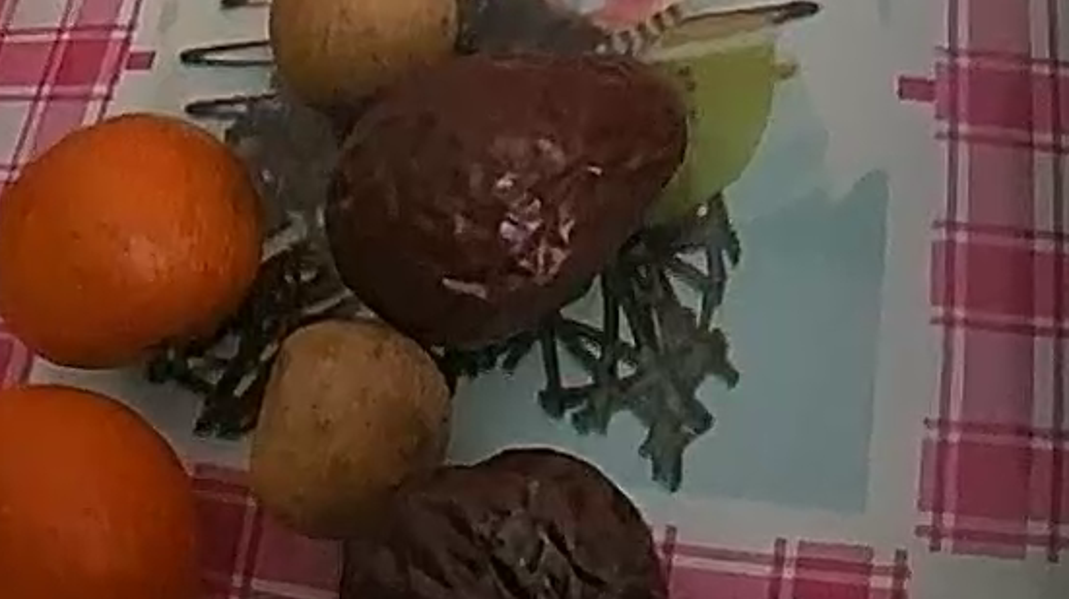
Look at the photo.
Query: need width of the dark wrinkled avocado located at x=487, y=185
In cm, please. Number only.
Result: 3.1
Query: Camera distance of the dark wrinkled avocado located at x=487, y=185? In cm, please. Number only.
Result: 12.7
